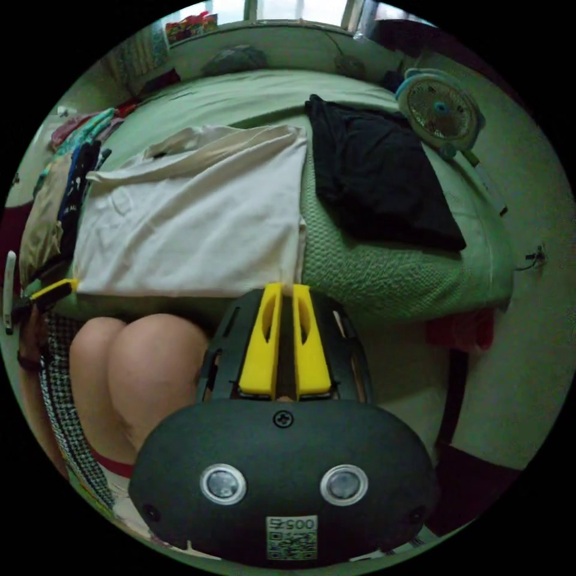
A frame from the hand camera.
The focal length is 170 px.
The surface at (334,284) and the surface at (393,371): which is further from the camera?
The surface at (393,371).
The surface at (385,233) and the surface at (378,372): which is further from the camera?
The surface at (378,372).
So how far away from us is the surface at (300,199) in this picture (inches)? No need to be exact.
8 inches.
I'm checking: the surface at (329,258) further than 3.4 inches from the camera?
Yes.
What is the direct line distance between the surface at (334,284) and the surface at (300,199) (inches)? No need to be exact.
5 inches.
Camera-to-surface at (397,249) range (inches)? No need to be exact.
8 inches.
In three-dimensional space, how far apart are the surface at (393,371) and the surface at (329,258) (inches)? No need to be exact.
30 inches.
